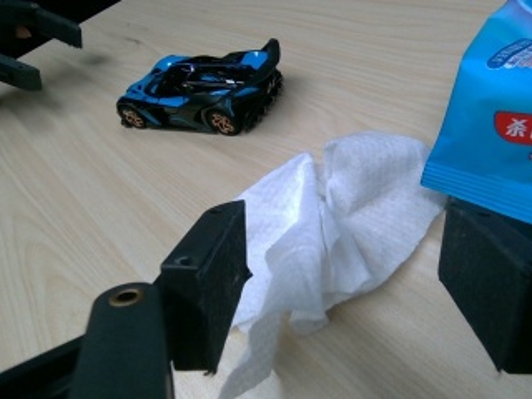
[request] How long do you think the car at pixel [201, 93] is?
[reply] The object referred to as the car at pixel [201, 93] is roughly 13.1 cm long.
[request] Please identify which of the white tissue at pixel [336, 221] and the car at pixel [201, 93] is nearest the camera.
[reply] Looking at the white tissue at pixel [336, 221] and the car at pixel [201, 93], the camera sits closer to the white tissue.
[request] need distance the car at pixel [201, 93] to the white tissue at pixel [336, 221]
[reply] The real-world distance between the car at pixel [201, 93] and the white tissue at pixel [336, 221] is approximately 14.4 cm.
